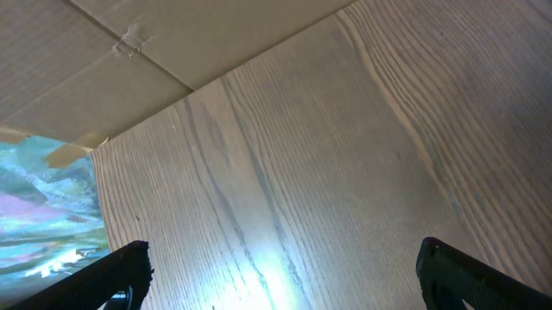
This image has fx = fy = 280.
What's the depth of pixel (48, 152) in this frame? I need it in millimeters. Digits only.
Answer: 418
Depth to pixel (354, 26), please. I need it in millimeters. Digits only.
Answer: 388
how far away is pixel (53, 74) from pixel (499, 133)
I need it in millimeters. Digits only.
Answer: 506
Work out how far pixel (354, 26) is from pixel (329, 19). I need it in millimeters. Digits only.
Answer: 37
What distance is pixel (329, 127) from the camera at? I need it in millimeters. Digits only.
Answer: 365
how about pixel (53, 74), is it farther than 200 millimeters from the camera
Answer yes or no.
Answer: yes
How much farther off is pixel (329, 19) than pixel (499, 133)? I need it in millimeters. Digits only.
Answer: 87
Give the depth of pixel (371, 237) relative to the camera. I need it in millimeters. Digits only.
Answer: 323
